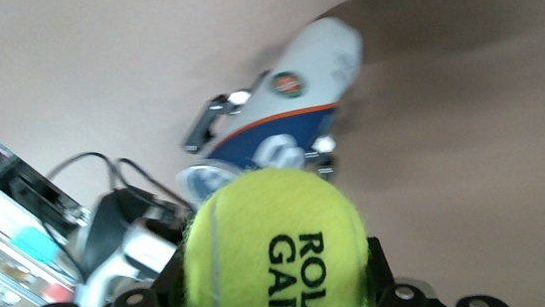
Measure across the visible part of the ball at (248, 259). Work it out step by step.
Actual size ≈ 6.3 cm
Endpoints: (184, 259), (367, 259)
Apparent size = 367 - 184 = 183 px
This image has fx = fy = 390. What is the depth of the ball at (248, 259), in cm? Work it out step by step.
Depth = focal length * actual size / apparent size = 390 * 6.3 / 183 = 13.4 cm
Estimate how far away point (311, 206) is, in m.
0.137
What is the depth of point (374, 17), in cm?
37.6
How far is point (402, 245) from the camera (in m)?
0.620
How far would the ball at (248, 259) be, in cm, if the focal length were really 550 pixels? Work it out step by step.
Depth = focal length * actual size / apparent size = 550 * 6.3 / 183 = 18.9 cm
